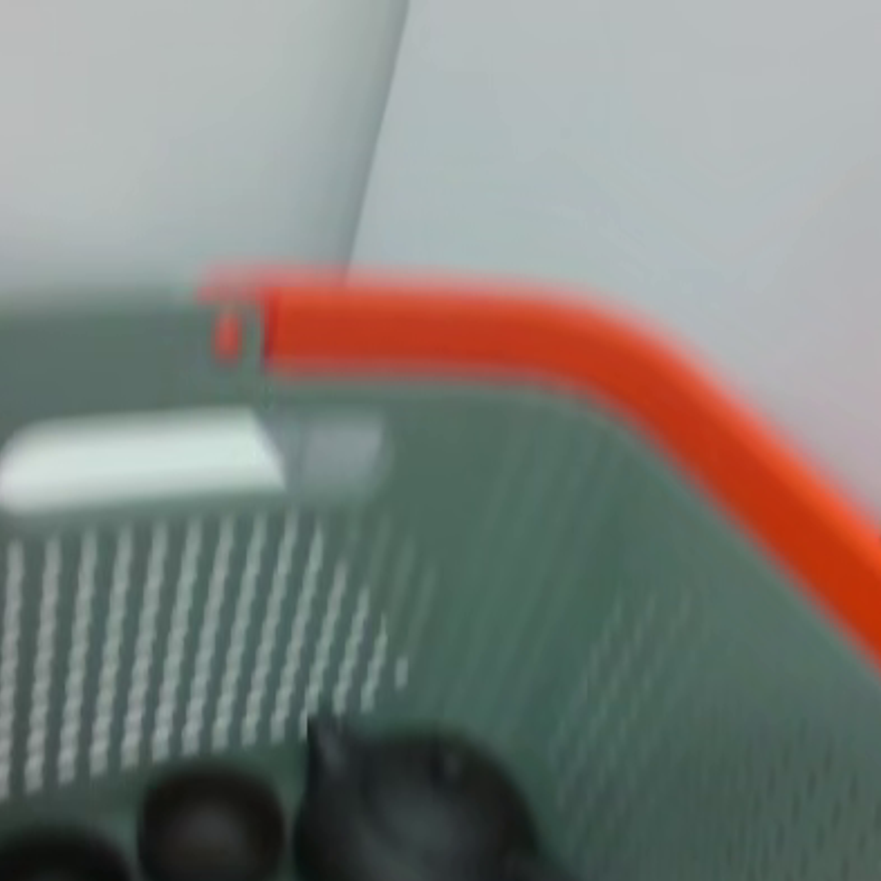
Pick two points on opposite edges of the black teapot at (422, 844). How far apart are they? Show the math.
Physical size ~ 8.4 cm
Edges: (296, 827), (547, 861)
Size in the image = sqrt((547 - 296)**2 + (861 - 827)**2) = 253 px
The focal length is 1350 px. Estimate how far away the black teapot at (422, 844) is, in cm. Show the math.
Depth = focal length * physical size / size in the image = 1350 * 8.4 / 253 = 44.8 cm
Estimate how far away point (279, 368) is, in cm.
36.9
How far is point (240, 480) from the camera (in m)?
0.399
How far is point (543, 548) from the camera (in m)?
0.445
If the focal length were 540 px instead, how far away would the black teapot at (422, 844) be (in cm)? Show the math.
Depth = focal length * physical size / size in the image = 540 * 8.4 / 253 = 17.9 cm
